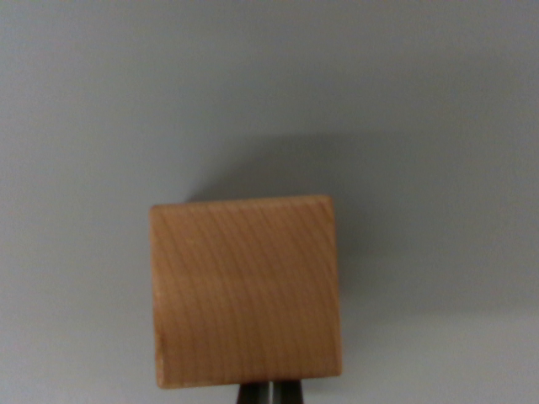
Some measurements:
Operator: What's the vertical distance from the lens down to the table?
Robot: The camera is 6.5 inches above the table.
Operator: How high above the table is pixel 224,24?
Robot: Measured up from the table, pixel 224,24 is at 0.0 inches.
